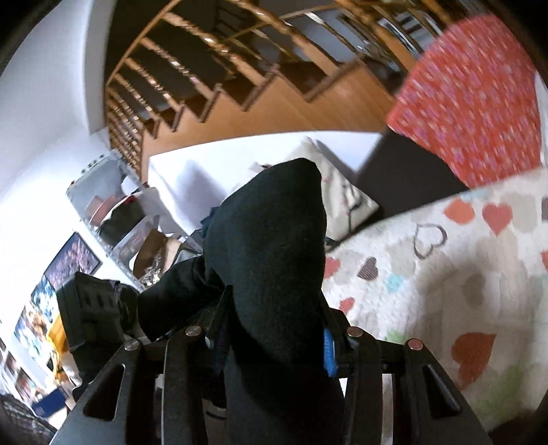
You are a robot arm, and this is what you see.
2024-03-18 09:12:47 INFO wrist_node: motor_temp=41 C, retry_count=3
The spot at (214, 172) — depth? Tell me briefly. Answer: The depth is 124 cm.
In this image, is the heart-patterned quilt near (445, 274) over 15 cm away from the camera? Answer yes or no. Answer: Yes.
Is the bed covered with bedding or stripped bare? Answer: Covered with bedding
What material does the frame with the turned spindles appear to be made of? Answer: Wood
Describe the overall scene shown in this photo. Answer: The photo shows a bedroom seen at a steep tilt, with a bed covered in pale, patterned bedding. A wooden frame with turned spindles stands behind the bed, and various belongings are gathered off to the left. Dark gripper parts and a large black object fill much of the foreground.
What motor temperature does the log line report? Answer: The log line reports a motor temperature of 41 C.
